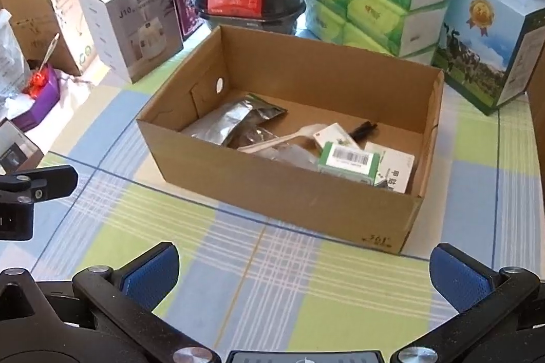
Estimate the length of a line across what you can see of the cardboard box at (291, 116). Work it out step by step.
Actual size ≈ 24.6 cm
Endpoints: (265, 215), (311, 40)
Size in the image = √((311 − 265)² + (215 − 40)²) = 181 px
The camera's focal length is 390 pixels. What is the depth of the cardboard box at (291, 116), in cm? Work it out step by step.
Depth = focal length × actual size ÷ size in the image = 390 × 24.6 ÷ 181 = 53.0 cm
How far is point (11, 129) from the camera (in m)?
0.852
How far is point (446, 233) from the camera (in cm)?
46.9
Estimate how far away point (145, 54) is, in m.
0.649
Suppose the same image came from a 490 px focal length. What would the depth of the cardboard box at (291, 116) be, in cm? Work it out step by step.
Depth = focal length × actual size ÷ size in the image = 490 × 24.6 ÷ 181 = 66.6 cm
